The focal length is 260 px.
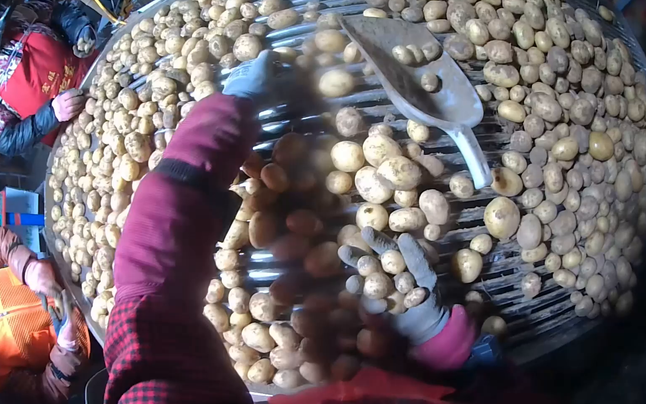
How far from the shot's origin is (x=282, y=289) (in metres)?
0.37

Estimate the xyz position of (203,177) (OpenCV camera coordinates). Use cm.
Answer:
(-12.2, -2.6, 24.3)

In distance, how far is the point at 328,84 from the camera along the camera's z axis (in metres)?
0.37

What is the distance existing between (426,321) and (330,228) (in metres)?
0.19

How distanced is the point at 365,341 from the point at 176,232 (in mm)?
296

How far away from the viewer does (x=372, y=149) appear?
345 mm

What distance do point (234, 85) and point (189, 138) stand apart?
0.365 feet

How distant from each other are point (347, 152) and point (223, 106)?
17.6 cm

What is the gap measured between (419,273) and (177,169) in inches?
11.24

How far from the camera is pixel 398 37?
1.218 feet

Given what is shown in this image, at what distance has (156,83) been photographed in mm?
397

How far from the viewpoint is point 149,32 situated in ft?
1.58

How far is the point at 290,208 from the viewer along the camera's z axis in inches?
14.85

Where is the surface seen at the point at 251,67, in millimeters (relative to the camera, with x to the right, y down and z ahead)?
(-101, -190, 320)

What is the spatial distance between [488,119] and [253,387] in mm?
623

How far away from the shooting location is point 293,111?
0.41 metres

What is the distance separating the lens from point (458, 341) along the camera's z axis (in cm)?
24.7

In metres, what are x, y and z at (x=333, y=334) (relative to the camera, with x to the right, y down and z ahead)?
(0.017, 0.203, 0.359)
